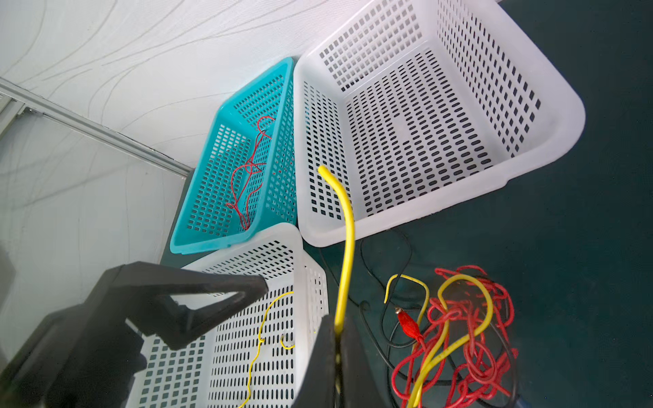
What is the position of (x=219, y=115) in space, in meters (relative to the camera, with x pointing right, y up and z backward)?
(-0.289, 0.188, -0.561)

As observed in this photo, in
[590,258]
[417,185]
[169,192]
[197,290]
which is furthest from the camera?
[169,192]

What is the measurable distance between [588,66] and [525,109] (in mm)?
136

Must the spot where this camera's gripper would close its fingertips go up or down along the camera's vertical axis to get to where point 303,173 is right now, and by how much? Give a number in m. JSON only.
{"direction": "up", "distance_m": 0.080}

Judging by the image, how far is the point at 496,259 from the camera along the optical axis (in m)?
0.24

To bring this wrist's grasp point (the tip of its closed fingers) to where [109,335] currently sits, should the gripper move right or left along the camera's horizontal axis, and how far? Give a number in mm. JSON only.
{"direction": "left", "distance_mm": 124}

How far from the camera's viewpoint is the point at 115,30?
0.42 metres

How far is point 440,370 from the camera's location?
22.4 centimetres

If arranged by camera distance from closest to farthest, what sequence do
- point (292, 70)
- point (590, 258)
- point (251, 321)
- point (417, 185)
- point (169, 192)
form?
point (590, 258), point (417, 185), point (251, 321), point (292, 70), point (169, 192)

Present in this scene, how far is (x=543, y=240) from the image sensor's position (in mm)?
225

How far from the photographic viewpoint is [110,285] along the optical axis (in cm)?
12.9

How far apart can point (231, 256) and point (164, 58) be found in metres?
0.42

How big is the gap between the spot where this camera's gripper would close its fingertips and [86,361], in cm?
12.2

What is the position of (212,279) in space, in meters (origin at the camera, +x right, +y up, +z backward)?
(-0.079, -0.049, -0.145)

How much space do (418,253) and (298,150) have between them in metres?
0.21

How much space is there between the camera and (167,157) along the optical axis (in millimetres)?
777

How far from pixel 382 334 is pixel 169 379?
1.210 ft

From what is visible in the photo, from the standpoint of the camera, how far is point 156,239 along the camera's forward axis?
28.48 inches

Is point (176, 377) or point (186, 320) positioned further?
point (176, 377)

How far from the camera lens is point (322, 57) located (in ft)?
1.36

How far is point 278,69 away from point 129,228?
0.63 meters

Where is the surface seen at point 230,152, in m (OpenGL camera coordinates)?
(-0.266, 0.102, -0.564)

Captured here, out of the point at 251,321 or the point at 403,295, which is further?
the point at 251,321

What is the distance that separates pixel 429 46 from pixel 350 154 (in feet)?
0.71

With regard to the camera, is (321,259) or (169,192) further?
(169,192)

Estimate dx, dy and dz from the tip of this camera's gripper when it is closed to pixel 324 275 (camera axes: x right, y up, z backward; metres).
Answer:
(-0.018, -0.061, -0.252)

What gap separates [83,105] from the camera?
1.910 feet
